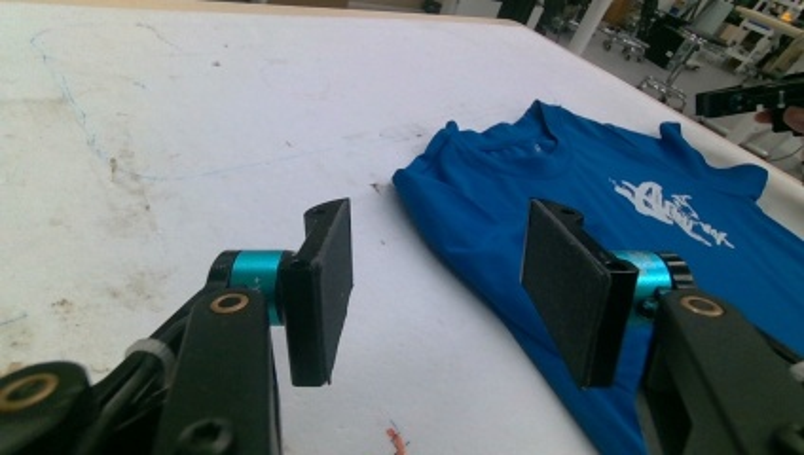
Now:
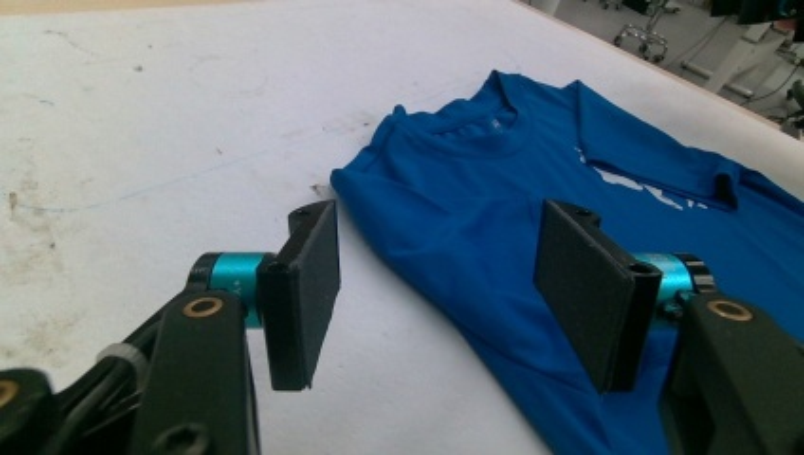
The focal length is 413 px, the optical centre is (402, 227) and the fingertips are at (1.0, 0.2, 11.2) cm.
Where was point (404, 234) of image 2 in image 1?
[461, 234]
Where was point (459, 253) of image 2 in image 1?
[510, 256]
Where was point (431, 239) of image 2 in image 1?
[484, 242]
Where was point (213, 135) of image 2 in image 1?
[283, 129]
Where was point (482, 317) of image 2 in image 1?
[531, 314]
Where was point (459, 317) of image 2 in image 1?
[509, 313]
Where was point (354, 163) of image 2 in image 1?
[410, 168]
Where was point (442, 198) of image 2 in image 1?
[490, 208]
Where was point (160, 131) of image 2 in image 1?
[236, 121]
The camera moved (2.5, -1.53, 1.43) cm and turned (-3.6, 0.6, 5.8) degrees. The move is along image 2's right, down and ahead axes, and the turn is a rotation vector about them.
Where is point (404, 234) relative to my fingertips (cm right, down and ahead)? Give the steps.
Same point in image 1: (461, 234)
Lens distortion: small
Corrected for the turn = (461, 234) rotated by (3.6, -0.6, -5.8) degrees = (456, 202)
Shift in x = 456 - 404 = 52 px
Pixels from centre = 456 - 402 = 54 px
Depth = (focal length * move right - pixels from centre * move ahead) / shift = (413 * 2.5 - 54 * 1.43) / 52 = (1032.5 - 77.22) / 52 = 955.28 / 52 = 18.4 cm
Right of the camera = (x - centre x) * depth / focal length = (404 - 402) * 18.4 / 413 = 0.1 cm
Down from the camera = (y - centre y) * depth / focal length = (234 - 227) * 18.4 / 413 = 0.3 cm
From the fingertips = (right, down, depth) - fingertips = (0.1, 0.3, 18.4) - (1.0, 0.2, 11.2) = (-0.9, 0.1, 7.2) cm
If I closed now, would that point be between the fingertips? no
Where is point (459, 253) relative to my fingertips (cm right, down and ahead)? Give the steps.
Same point in image 1: (510, 256)
Lens distortion: small
Corrected for the turn = (510, 256) rotated by (3.6, -0.6, -5.8) degrees = (506, 219)
Shift in x = 506 - 459 = 47 px
Pixels from centre = 506 - 402 = 104 px
Depth = (focal length * move right - pixels from centre * move ahead) / shift = (413 * 2.5 - 104 * 1.43) / 47 = (1032.5 - 148.72) / 47 = 883.78 / 47 = 18.8 cm
Right of the camera = (x - centre x) * depth / focal length = (459 - 402) * 18.8 / 413 = 2.6 cm
Down from the camera = (y - centre y) * depth / focal length = (253 - 227) * 18.8 / 413 = 1.2 cm
From the fingertips = (right, down, depth) - fingertips = (2.6, 1.2, 18.8) - (1.0, 0.2, 11.2) = (1.6, 1.0, 7.6) cm
If I closed now, would that point be between the fingertips? no
